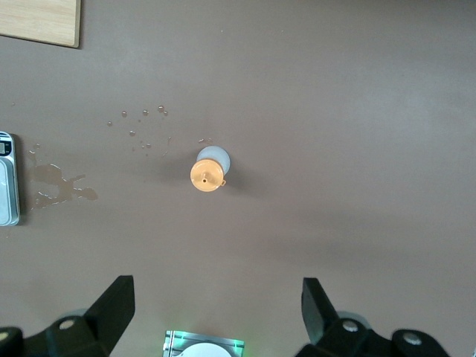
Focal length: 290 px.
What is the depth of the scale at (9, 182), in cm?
61.2
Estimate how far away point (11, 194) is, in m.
0.598
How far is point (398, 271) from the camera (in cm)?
67.4
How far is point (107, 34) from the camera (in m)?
0.564
